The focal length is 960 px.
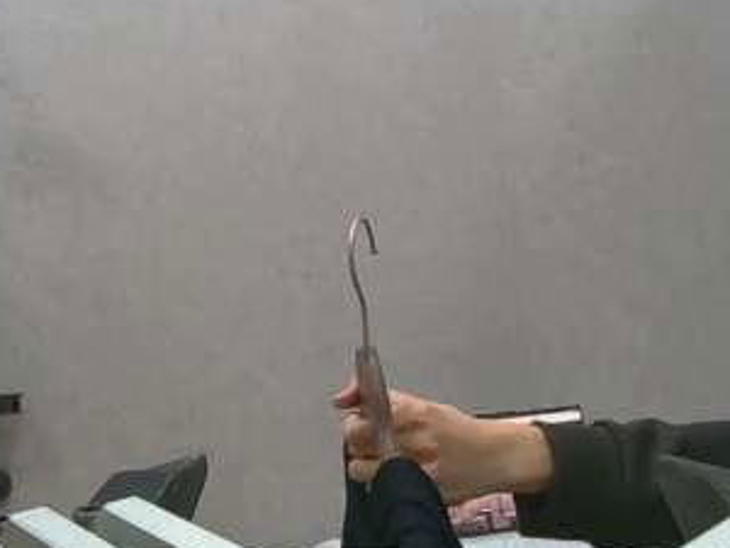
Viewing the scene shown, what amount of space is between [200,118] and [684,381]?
119.9 centimetres

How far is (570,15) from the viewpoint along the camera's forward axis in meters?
2.127

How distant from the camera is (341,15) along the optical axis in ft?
6.844

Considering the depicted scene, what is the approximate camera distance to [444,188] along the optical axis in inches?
81.63

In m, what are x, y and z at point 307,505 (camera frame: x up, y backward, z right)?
(-0.480, -1.997, -0.119)

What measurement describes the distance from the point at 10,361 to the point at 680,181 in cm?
149.1

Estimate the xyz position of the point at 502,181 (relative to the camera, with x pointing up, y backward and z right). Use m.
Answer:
(0.205, -2.084, 0.301)

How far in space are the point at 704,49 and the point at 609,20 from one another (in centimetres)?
23.0

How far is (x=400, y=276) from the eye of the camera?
2.050m

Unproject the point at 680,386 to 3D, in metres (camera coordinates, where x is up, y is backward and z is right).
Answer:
(-0.245, -2.080, 0.692)

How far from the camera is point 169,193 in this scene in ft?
6.647

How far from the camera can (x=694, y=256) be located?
2.105 m

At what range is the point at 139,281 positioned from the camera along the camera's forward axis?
6.584 ft

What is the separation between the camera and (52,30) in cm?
203.4

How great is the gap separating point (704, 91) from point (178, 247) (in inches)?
48.15

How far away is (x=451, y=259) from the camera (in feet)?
6.764

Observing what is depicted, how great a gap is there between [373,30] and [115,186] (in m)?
0.652

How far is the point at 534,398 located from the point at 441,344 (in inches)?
9.07
